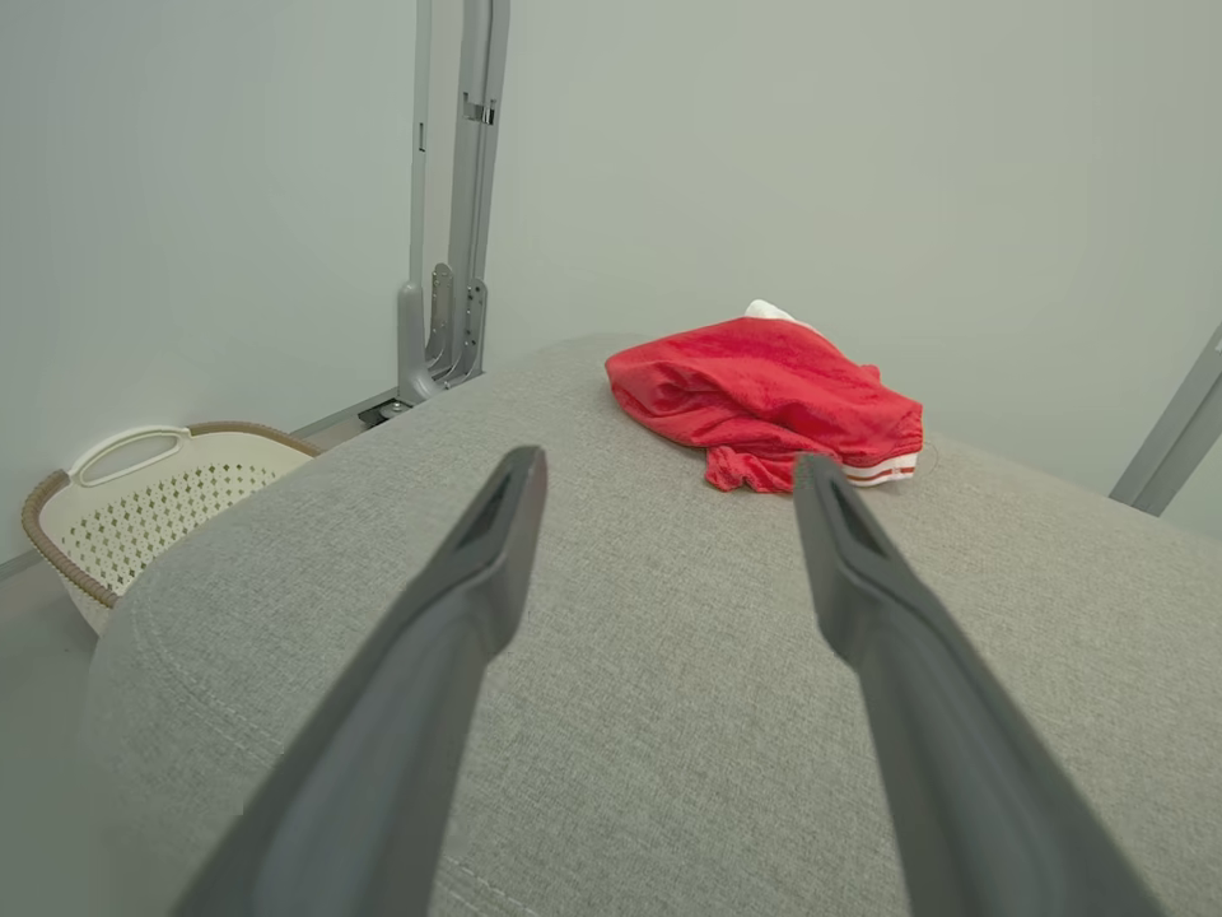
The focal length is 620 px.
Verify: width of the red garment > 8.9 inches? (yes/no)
No
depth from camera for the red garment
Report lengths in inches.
15.1 inches
